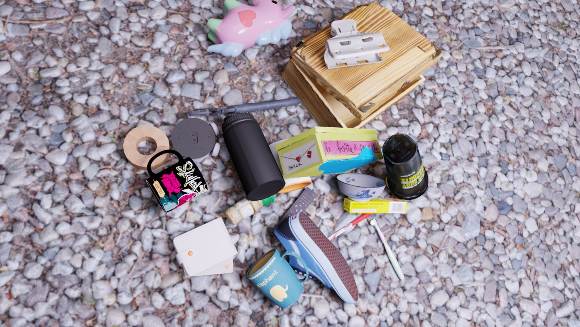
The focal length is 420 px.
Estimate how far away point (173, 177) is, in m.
0.82
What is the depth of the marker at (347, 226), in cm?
97.3
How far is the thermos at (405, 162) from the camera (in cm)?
94.1
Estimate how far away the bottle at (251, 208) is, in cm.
91.6
